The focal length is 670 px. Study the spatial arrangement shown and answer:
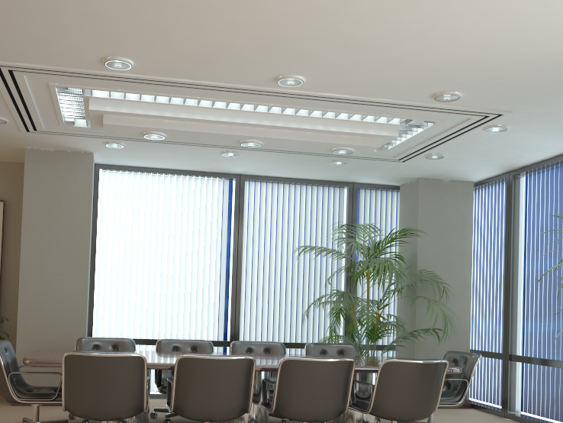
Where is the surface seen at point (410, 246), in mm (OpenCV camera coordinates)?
(1735, 479, 9240)

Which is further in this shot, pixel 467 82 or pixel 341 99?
pixel 341 99

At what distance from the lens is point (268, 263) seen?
928 centimetres

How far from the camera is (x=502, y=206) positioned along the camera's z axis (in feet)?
29.6

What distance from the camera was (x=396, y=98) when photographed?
5.86 metres

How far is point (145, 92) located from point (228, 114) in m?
0.84

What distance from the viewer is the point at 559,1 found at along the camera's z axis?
13.4 feet

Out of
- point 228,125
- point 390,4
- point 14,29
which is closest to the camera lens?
point 390,4

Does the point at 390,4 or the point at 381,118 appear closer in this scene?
the point at 390,4

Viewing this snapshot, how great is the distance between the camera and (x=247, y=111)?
6.31 meters

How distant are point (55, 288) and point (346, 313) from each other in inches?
152

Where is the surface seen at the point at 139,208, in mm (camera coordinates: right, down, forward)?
(-1893, -46, 8910)

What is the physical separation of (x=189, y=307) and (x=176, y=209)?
4.35 ft

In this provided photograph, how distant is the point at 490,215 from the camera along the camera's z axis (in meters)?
9.25

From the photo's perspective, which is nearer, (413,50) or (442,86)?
(413,50)

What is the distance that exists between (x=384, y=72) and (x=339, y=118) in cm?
127

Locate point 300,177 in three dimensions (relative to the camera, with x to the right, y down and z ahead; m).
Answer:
(0.26, -0.45, 9.34)

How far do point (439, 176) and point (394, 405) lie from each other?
4.17 meters

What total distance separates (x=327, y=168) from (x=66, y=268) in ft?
11.4

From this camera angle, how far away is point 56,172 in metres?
7.97

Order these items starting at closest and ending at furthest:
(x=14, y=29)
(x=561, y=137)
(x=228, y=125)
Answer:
(x=14, y=29)
(x=228, y=125)
(x=561, y=137)

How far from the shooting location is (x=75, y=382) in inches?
198

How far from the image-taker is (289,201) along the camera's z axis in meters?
9.44
